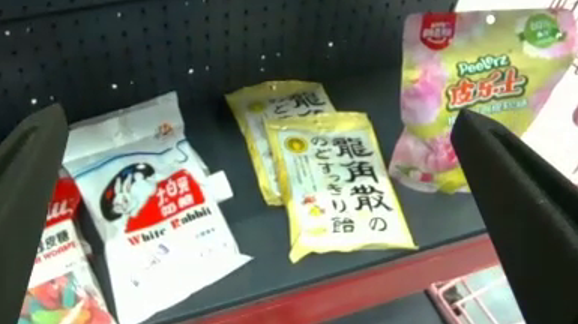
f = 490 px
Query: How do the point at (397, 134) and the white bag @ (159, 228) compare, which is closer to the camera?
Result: the white bag @ (159, 228)
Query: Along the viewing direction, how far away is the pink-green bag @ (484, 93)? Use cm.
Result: approx. 52.0 centimeters
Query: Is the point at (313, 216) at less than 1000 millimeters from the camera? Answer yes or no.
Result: yes
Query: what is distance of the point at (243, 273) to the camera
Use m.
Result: approx. 0.489 meters
